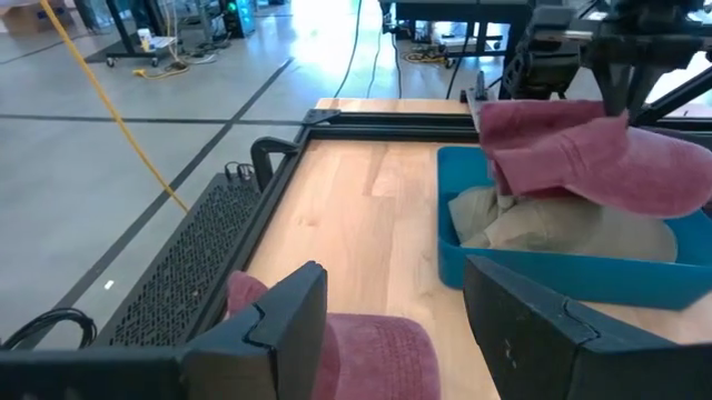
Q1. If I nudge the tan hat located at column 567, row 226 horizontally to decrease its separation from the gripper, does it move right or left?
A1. left

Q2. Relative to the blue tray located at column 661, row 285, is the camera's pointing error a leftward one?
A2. yes

